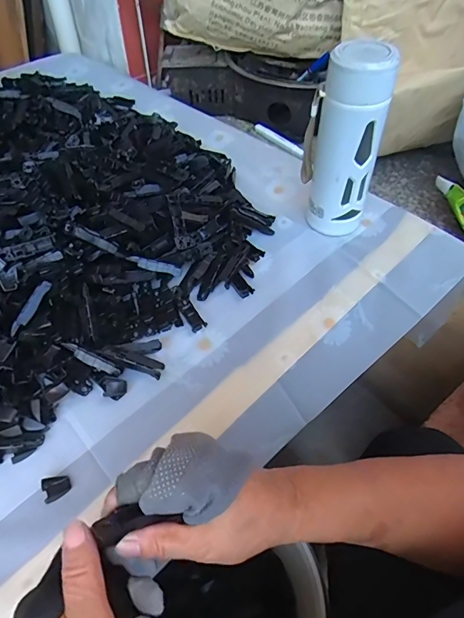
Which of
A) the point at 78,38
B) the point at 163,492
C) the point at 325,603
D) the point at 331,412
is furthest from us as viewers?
the point at 78,38

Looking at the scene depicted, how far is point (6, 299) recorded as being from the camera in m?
0.410

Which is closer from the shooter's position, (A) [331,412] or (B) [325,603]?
(B) [325,603]

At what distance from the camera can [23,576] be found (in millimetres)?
327

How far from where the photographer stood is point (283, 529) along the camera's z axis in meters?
0.278

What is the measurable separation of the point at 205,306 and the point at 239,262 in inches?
2.71

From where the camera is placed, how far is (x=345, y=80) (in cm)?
40.6

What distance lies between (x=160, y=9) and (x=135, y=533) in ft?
3.289

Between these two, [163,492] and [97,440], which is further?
[97,440]

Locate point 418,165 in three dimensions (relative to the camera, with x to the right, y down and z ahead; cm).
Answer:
(37.4, -28.8, 83.2)

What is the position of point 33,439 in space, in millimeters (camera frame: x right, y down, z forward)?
(-185, 121, 387)

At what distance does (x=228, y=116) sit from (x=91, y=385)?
2.416 feet

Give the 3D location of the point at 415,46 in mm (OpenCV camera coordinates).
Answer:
(324, -464, 734)

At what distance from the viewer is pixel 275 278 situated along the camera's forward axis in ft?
1.648

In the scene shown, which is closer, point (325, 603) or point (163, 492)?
point (163, 492)

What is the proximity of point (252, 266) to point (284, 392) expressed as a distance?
6.59 inches

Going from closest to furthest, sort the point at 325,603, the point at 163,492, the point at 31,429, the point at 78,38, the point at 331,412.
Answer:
the point at 163,492 < the point at 31,429 < the point at 325,603 < the point at 331,412 < the point at 78,38

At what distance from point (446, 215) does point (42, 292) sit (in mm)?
641

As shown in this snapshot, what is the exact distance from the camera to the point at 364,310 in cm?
48.0

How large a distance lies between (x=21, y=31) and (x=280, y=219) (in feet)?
2.975

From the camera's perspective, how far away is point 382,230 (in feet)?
1.786

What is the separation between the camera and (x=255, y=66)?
33.63 inches

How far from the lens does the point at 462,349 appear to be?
707 millimetres
